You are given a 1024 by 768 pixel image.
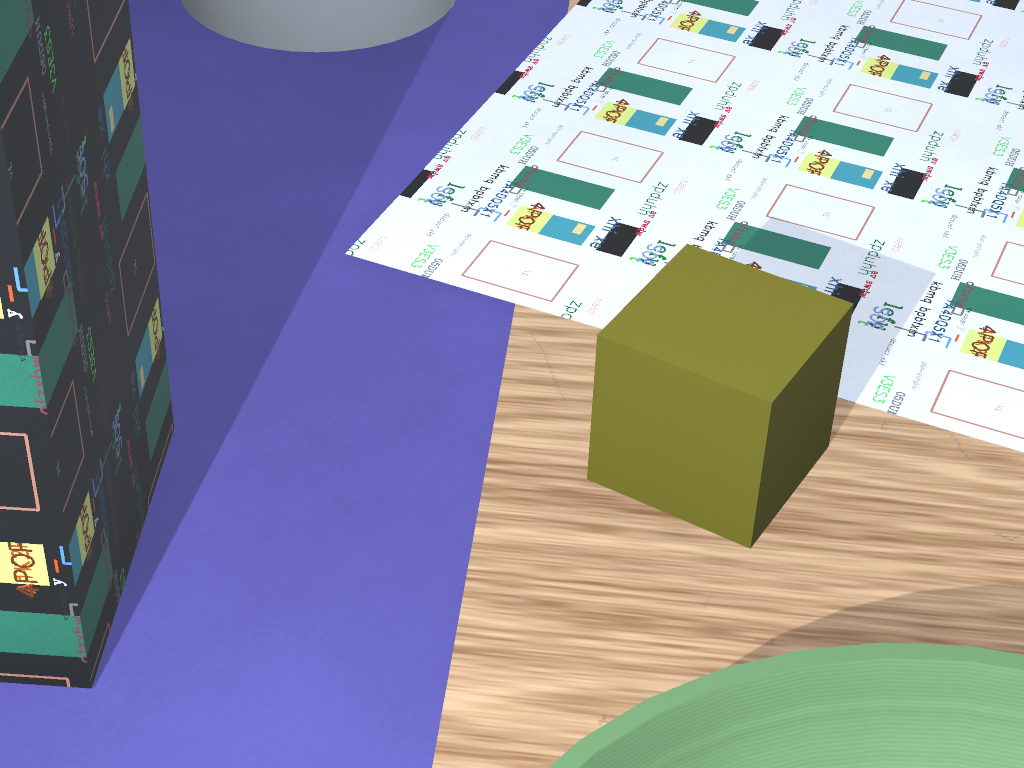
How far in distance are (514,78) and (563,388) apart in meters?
0.121

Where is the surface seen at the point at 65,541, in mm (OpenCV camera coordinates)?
(-68, 24, 294)

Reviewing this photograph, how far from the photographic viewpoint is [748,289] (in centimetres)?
34.8

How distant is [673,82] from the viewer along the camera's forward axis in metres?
0.473

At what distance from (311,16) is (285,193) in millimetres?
66

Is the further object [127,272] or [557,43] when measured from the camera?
[557,43]

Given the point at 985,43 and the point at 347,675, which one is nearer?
the point at 347,675

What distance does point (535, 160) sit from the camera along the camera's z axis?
0.443 meters

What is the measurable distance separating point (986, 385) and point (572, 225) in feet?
0.320

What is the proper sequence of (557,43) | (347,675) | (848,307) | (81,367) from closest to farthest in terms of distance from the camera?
1. (81,367)
2. (347,675)
3. (848,307)
4. (557,43)

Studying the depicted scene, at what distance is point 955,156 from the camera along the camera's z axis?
0.450 meters

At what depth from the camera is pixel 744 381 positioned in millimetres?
327

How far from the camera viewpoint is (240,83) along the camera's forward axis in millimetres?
470

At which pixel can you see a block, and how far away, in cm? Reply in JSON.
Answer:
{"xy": [716, 392], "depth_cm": 32.8}

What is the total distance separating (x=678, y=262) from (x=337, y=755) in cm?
11.2

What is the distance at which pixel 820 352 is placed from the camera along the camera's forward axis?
0.338m

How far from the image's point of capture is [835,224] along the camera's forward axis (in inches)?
16.77

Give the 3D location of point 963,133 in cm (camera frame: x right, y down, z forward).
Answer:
(10.8, -6.0, 45.8)
